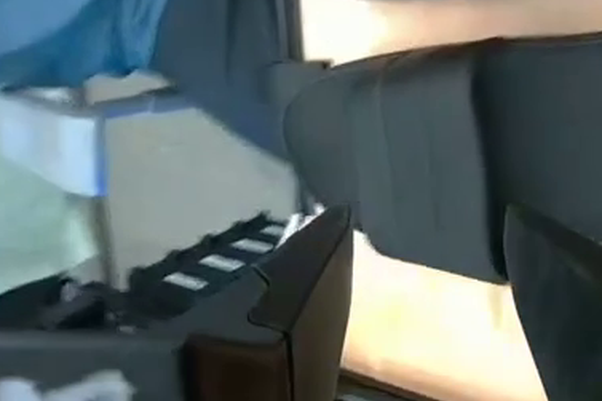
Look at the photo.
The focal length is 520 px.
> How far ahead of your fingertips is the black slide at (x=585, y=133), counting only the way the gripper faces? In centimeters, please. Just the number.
11.1
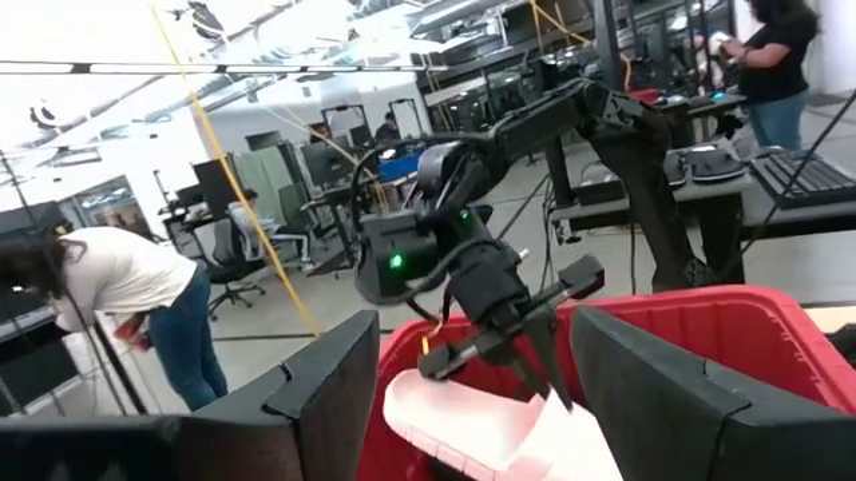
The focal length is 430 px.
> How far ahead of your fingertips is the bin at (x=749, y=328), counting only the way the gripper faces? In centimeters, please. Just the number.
27.7
